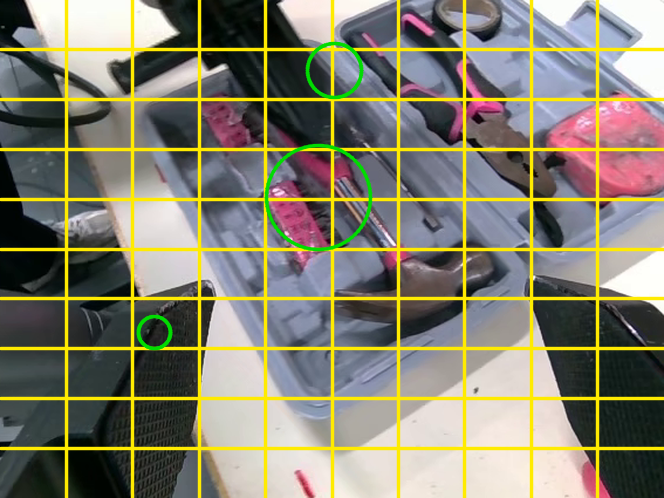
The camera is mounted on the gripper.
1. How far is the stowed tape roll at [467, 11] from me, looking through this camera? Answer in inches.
approx. 11.9 inches
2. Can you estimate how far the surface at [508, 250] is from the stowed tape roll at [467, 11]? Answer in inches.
approx. 7.2 inches
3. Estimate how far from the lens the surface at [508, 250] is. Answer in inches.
approx. 8.2 inches
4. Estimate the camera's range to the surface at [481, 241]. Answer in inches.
approx. 8.4 inches
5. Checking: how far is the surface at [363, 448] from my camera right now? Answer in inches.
approx. 7.4 inches
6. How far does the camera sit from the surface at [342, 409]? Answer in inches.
approx. 7.0 inches
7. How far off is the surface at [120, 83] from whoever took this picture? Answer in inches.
approx. 8.0 inches
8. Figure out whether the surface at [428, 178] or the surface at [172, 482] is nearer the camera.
the surface at [172, 482]
